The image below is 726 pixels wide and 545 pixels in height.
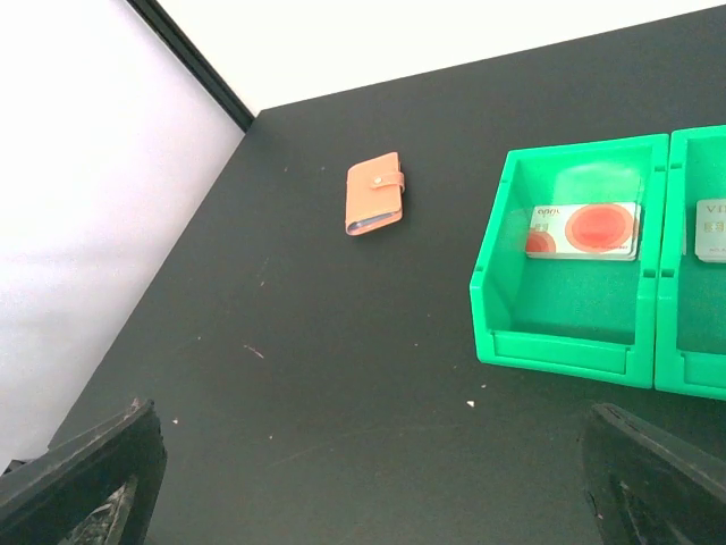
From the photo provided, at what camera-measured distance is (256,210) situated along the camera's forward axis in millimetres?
710

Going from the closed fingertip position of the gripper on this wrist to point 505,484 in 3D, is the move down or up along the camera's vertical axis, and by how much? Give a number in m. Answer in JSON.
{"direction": "down", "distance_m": 0.122}

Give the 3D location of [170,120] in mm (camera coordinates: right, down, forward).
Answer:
(-354, -288, 832)

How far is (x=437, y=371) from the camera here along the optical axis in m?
0.40

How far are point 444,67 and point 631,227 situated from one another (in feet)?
1.41

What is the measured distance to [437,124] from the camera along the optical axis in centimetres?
59.7

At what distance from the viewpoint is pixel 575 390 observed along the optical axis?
33.7cm

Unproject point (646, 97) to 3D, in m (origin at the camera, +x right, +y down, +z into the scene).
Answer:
(0.295, -0.182, 0.451)

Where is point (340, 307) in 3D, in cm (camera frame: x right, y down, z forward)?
(-2.0, 3.8, 50.5)

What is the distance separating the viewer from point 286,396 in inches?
18.67

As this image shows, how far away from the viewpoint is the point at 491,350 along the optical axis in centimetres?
34.7

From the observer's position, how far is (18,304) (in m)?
0.67

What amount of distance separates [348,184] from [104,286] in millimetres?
479

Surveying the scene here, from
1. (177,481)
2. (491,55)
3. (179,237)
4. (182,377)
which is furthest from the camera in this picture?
(179,237)

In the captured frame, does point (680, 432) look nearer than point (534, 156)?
Yes

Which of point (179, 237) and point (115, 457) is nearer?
point (115, 457)

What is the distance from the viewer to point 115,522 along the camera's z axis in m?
0.08

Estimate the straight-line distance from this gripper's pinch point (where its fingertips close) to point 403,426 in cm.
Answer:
31.4

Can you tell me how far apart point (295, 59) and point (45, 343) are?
2.060ft

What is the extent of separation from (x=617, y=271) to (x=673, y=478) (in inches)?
13.60

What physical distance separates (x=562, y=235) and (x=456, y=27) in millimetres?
386

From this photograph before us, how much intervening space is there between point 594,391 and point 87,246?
2.495 feet

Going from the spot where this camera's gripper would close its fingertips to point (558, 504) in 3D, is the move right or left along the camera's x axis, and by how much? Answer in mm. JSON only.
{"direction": "right", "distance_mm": 135}

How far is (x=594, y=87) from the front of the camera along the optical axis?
1.614ft

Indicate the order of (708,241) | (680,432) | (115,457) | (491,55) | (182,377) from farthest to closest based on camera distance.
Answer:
(491,55)
(182,377)
(708,241)
(680,432)
(115,457)

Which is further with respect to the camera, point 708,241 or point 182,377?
point 182,377

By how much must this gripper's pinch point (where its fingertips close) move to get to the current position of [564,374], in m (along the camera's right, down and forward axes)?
(0.147, 0.039, 0.225)
